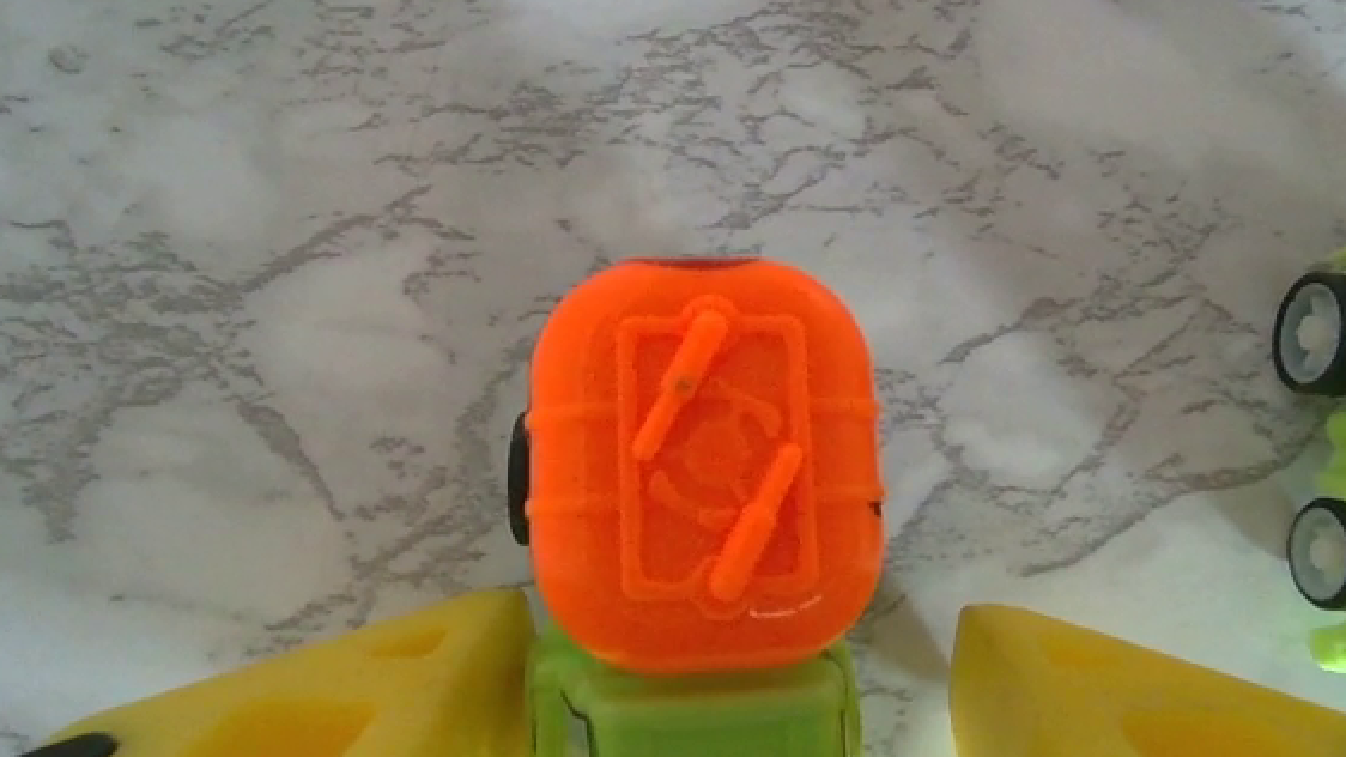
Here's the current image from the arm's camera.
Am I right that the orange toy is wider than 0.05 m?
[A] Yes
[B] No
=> [B] No
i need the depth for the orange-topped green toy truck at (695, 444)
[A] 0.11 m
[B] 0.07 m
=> [B] 0.07 m
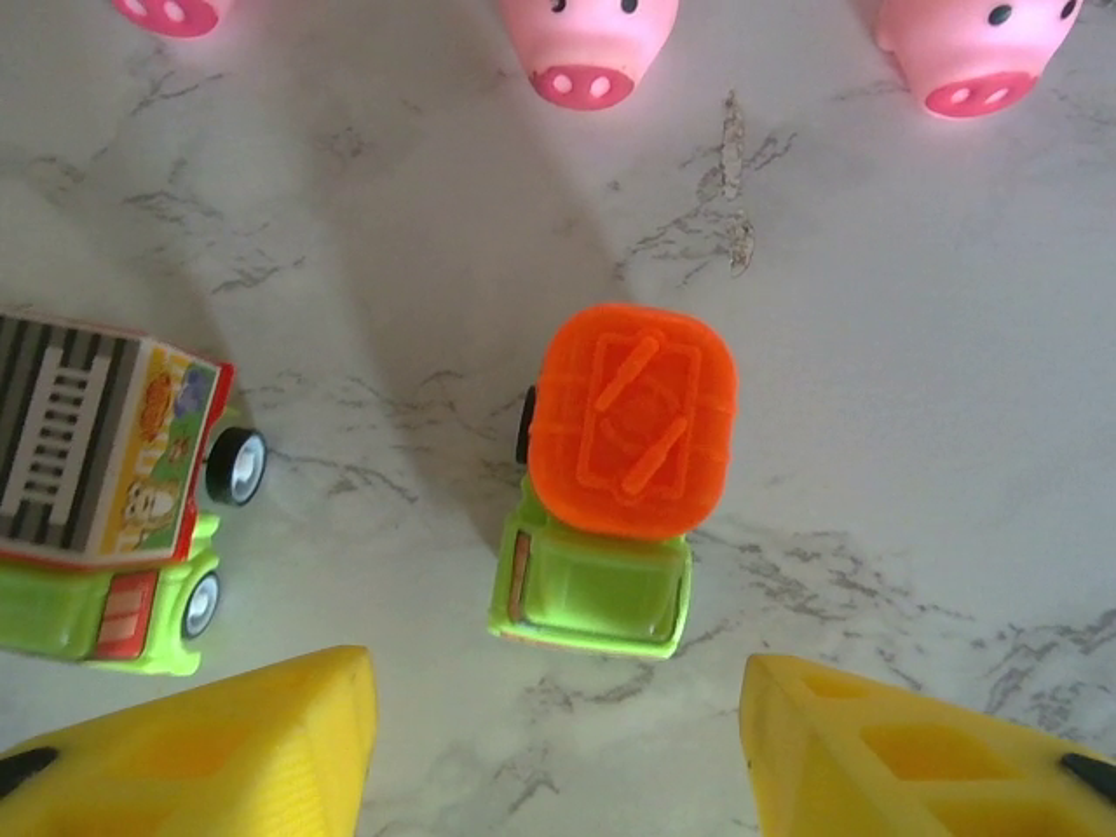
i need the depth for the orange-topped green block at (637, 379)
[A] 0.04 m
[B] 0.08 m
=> [B] 0.08 m
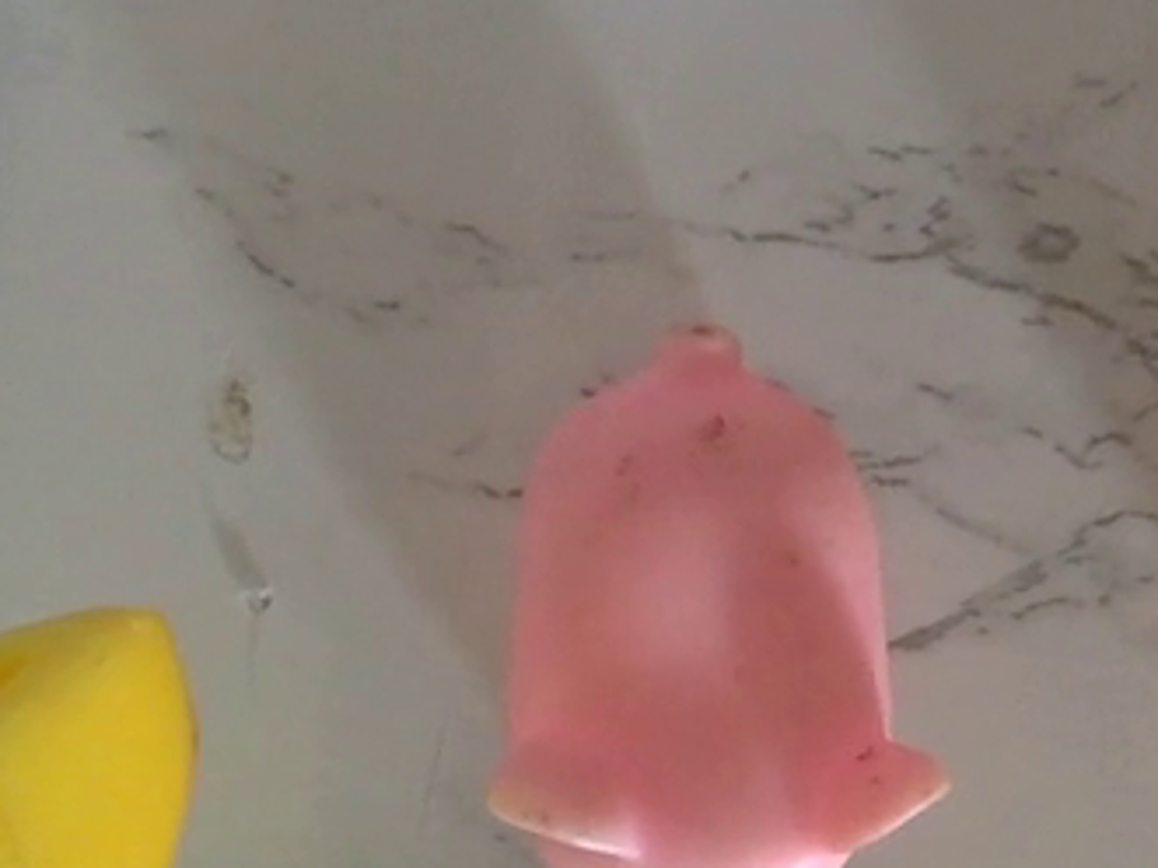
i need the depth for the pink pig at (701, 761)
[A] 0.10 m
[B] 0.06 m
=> [A] 0.10 m
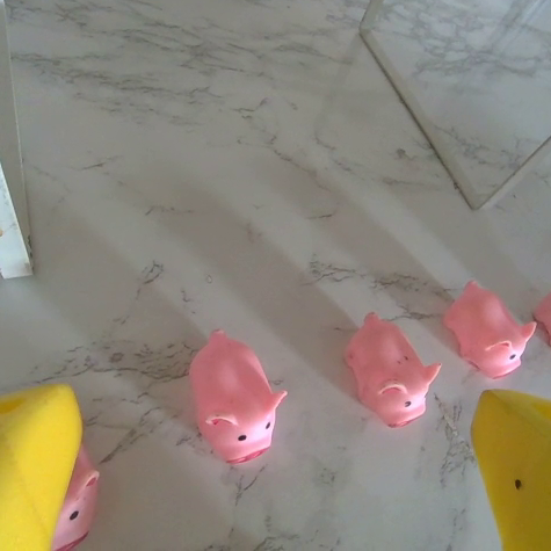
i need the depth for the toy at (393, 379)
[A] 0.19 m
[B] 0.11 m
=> [A] 0.19 m
